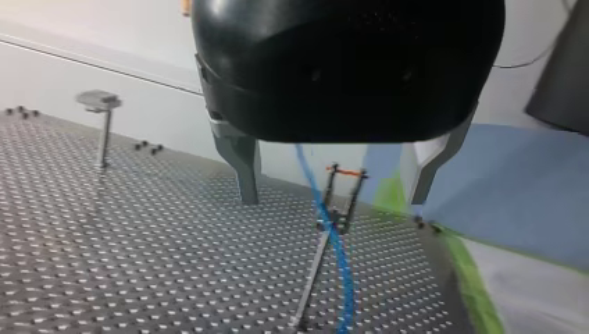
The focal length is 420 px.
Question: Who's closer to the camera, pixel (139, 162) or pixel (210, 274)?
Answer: Pixel (210, 274) is in front.

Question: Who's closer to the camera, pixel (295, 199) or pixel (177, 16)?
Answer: Pixel (295, 199) is in front.

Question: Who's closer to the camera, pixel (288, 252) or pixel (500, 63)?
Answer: Pixel (288, 252) is in front.

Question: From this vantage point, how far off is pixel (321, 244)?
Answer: Roughly 39.1 cm from the viewpoint.

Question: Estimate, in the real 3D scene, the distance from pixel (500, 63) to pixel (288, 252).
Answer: The distance is about 107.9 cm.

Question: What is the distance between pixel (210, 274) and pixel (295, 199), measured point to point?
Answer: Somewhere around 28.7 cm.

